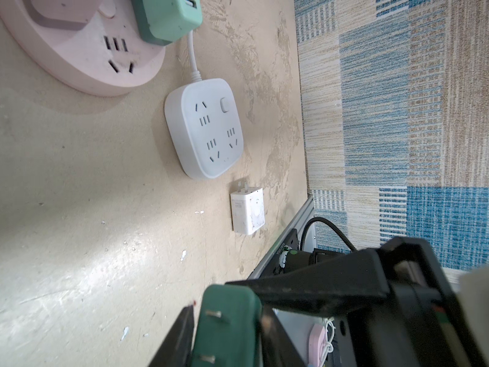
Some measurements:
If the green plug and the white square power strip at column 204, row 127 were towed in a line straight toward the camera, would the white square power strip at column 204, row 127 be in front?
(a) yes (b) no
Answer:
b
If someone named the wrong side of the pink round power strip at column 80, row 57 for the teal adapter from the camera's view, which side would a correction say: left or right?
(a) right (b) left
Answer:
a
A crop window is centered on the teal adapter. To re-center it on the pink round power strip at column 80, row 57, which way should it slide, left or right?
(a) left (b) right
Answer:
a
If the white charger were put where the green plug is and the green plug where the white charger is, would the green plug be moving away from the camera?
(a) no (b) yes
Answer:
b
